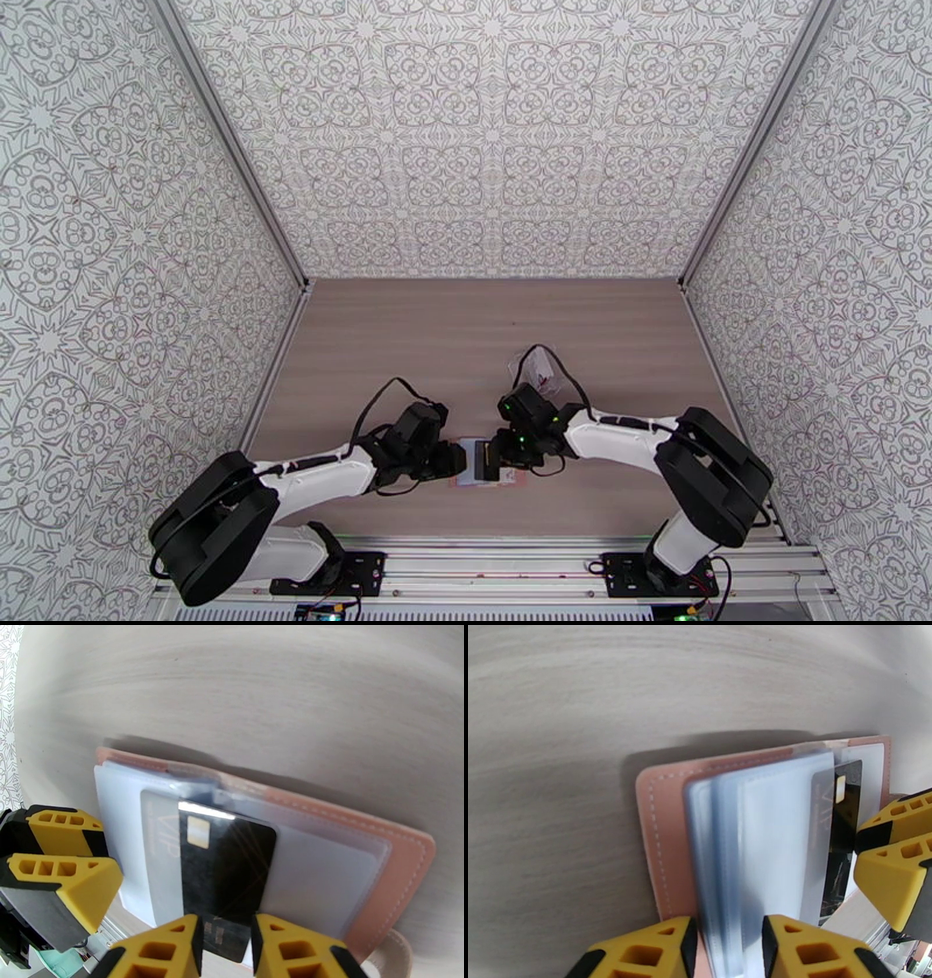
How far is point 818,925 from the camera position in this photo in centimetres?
12.4

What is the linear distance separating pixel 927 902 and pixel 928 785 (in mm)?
254

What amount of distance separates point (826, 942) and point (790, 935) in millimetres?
12

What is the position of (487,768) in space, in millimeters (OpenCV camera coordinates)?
(-56, -8, 55)

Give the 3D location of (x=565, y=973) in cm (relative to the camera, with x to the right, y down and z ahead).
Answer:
(-5.0, 6.1, 7.5)

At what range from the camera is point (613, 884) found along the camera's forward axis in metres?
0.080

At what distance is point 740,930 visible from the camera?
0.092m

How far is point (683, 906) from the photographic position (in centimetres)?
8.6

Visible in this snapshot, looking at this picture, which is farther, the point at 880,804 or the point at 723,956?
the point at 880,804

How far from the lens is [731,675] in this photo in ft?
0.283

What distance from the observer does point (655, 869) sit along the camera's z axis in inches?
3.16

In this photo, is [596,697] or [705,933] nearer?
[596,697]

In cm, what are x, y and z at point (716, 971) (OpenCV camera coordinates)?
(0.5, 6.8, 9.5)

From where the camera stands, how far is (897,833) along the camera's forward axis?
11.8 centimetres

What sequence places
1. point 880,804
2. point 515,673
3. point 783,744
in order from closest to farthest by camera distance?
point 515,673
point 783,744
point 880,804

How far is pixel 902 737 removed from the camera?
171mm

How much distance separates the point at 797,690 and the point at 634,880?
0.095 meters

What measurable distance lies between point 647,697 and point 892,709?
6.94 inches

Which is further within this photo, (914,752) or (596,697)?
(914,752)

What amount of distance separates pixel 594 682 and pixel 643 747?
0.024 meters

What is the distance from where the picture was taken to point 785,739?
0.104 metres

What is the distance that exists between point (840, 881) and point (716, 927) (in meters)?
0.078

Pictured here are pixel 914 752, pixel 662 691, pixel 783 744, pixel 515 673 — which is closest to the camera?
pixel 515 673
